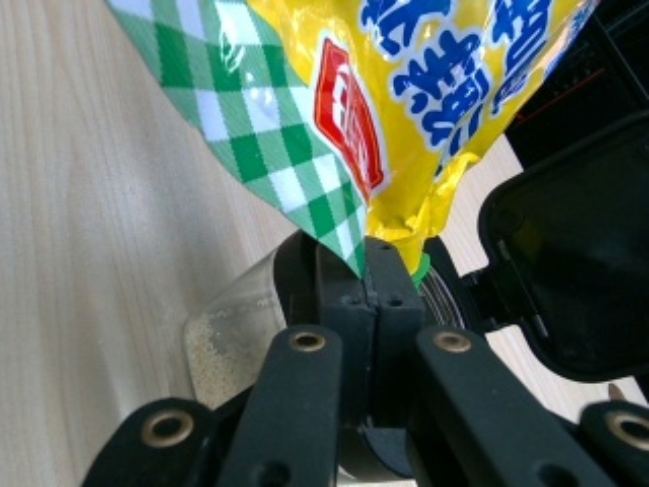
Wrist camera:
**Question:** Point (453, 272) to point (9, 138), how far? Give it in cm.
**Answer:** 17.3 cm

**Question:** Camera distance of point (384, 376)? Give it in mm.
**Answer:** 81 mm

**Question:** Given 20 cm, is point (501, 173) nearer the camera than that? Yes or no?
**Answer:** no

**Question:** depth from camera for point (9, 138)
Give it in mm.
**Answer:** 161 mm

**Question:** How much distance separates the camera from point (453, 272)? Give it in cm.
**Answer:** 16.4 cm

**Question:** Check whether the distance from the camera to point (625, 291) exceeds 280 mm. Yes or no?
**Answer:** no

